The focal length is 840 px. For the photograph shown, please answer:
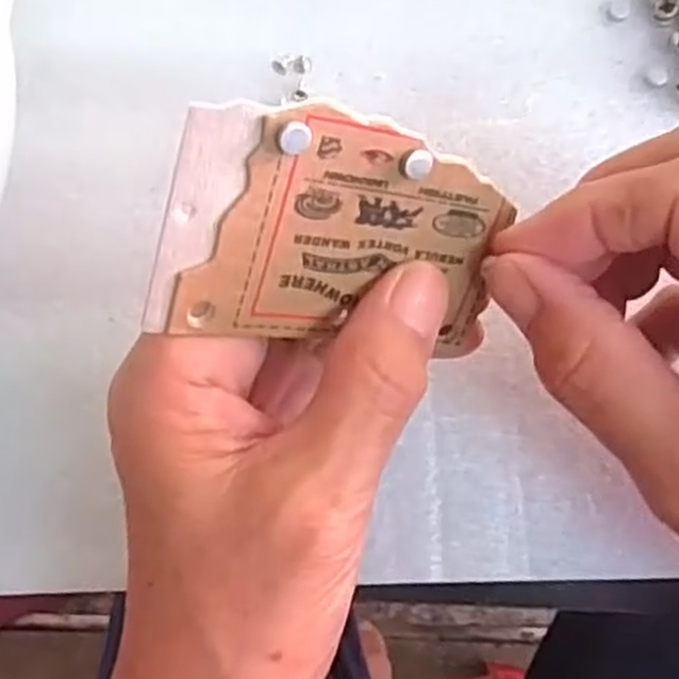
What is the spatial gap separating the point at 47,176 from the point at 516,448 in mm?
162

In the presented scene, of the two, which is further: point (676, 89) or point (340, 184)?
point (676, 89)

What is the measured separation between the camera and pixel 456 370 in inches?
9.79

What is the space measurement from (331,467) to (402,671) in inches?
32.53

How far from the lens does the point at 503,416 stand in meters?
0.246

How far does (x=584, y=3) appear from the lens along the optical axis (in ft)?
0.908

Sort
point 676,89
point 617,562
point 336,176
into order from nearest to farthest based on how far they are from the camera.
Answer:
point 336,176, point 617,562, point 676,89

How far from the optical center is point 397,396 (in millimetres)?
183

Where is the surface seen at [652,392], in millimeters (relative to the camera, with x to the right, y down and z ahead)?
(66, 11, 177)

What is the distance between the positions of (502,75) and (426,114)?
0.030 metres

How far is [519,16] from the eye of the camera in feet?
0.911

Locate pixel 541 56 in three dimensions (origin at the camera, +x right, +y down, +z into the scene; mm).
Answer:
(67, -94, 274)

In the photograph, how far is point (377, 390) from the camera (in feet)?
0.596

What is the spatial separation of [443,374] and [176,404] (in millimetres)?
94

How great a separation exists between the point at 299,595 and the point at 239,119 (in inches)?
3.89

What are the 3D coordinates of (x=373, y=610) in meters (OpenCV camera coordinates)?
(0.037, 0.302, 0.960)

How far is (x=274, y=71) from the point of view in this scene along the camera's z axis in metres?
0.274

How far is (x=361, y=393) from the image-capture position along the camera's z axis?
7.12 inches

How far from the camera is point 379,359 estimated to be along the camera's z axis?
18.2 cm

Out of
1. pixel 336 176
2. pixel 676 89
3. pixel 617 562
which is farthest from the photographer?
pixel 676 89

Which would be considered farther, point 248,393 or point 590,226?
point 248,393

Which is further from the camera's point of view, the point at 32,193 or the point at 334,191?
the point at 32,193
